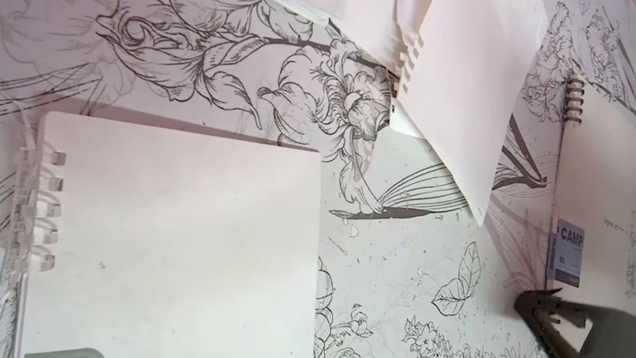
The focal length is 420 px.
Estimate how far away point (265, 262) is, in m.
0.222
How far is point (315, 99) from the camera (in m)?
0.247
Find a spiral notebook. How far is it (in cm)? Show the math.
Pixel: (164, 229)
Opposite edges: (17, 324), (313, 334)
Apparent size = sqrt((313 - 17)**2 + (334 - 324)**2) = 296 px
Physical size ~ 14.4 cm
Depth = focal length * physical size / apparent size = 420 * 14.4 / 296 = 20.4 cm
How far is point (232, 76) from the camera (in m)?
0.218
